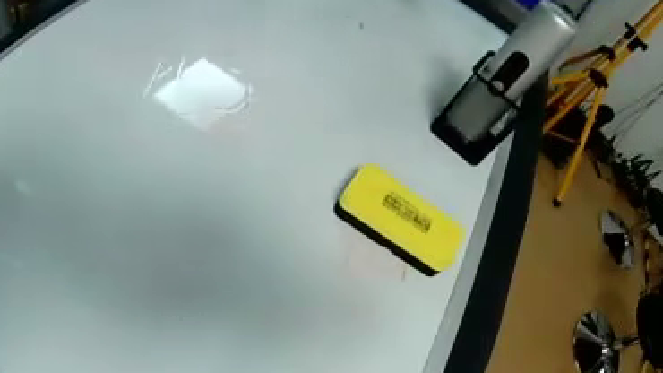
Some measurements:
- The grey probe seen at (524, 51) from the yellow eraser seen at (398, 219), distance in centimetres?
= 20.4
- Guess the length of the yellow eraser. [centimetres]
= 11.5
